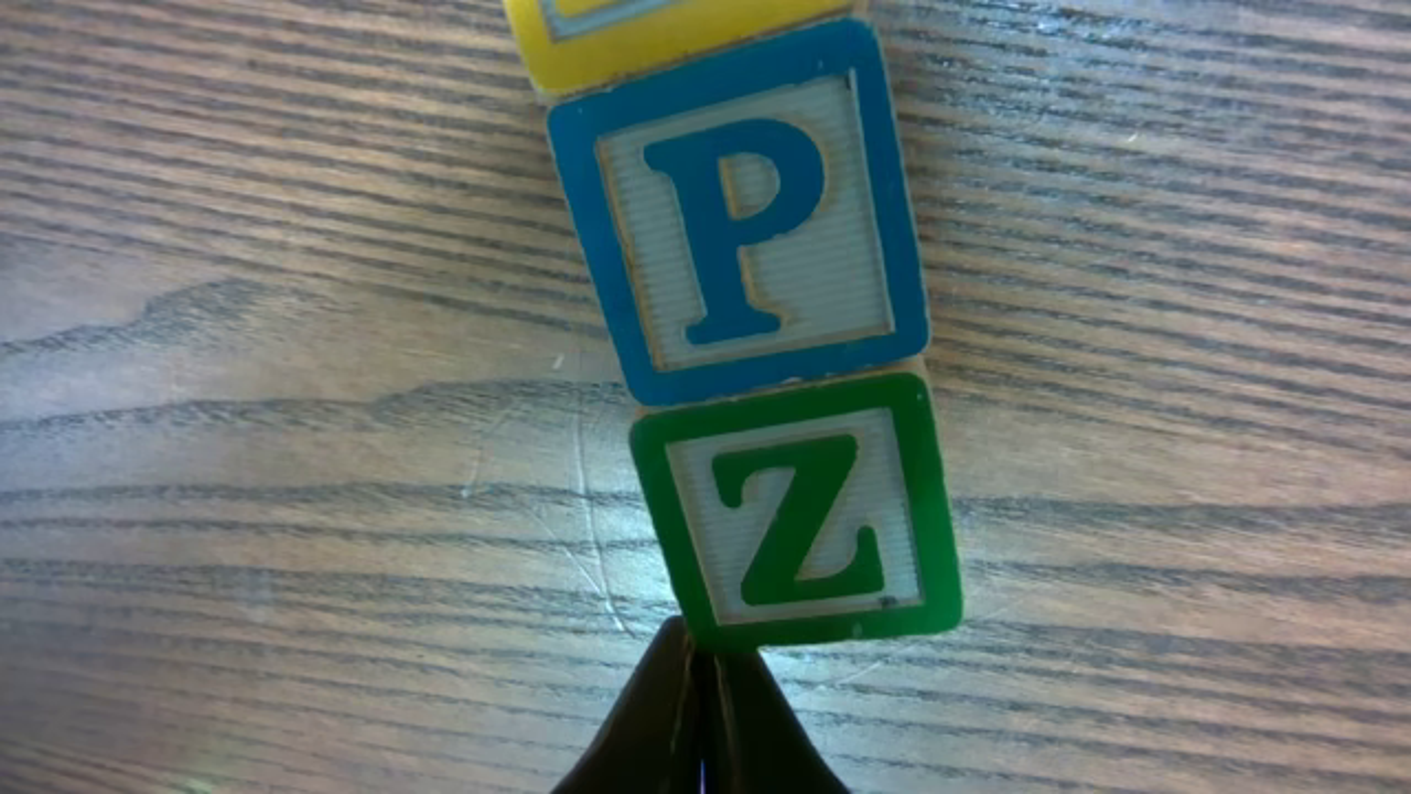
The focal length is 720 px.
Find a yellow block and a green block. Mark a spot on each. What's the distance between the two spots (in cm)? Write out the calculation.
Yellow block: at (596, 43), depth ≈ 6.2 cm
Green block: at (790, 475), depth ≈ 7.3 cm
Offset in the image plane ≈ 4.3 cm
Depth offset = 7.3 - 6.2 = 1.1 cm
Total distance = √(offset in the image plane² + depth offset²) = √(4.3² + 1.1²) = 4.4 cm
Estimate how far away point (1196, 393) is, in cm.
9.1
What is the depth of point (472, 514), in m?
0.12
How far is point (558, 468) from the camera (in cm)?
11.2
